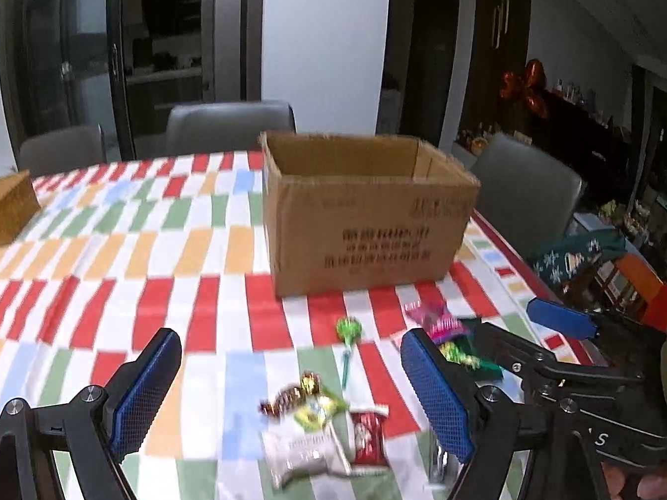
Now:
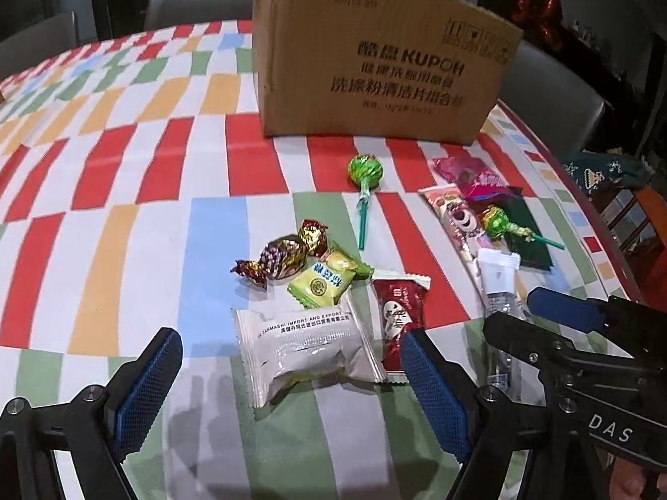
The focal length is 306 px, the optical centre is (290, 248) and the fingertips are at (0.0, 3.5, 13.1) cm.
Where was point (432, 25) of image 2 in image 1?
[401, 206]
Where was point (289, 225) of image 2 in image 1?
[294, 374]
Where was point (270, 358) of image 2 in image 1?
[282, 460]
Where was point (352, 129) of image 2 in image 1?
[342, 287]
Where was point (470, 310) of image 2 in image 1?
[420, 422]
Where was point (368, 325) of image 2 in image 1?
[344, 440]
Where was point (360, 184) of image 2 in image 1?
[344, 341]
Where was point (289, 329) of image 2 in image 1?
[293, 444]
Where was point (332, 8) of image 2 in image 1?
[322, 211]
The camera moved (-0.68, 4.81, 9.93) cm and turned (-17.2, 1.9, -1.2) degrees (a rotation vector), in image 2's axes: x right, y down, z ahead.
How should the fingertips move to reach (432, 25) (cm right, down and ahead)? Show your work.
In image 1: (401, 206)
Lens distortion: too large to triangulate
Estimated depth ~ 17.0 cm
Right of the camera ~ 11.0 cm
Down from the camera ~ -17.3 cm
From the fingertips = (right, down, depth) - fingertips = (11.0, -17.3, 17.0) - (0.0, 3.5, 13.1) = (11.0, -20.8, 3.9) cm
Between the fingers? no
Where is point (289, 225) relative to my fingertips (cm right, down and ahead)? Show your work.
In image 1: (294, 374)
Lens distortion: too large to triangulate
Estimated depth ~ 19.8 cm
Right of the camera = (x - centre x) * depth / focal length = (289 - 290) * 19.8 / 306 = -0.1 cm
Down from the camera = (y - centre y) * depth / focal length = (225 - 248) * 19.8 / 306 = -1.5 cm
From the fingertips = (right, down, depth) - fingertips = (-0.1, -1.5, 19.8) - (0.0, 3.5, 13.1) = (-0.1, -5.0, 6.7) cm
Between the fingers? no
